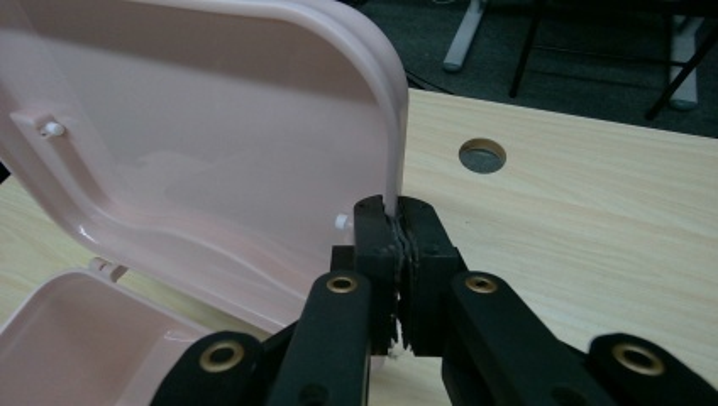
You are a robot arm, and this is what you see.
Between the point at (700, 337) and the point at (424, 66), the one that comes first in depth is the point at (700, 337).
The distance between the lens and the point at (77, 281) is 229 mm.
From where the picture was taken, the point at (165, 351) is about 317 mm away.
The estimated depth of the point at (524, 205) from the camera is 357 mm.
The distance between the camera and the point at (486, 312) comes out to 63 mm.
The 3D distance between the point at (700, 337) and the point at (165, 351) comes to 430 mm.
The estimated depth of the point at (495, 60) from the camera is 1402 mm.
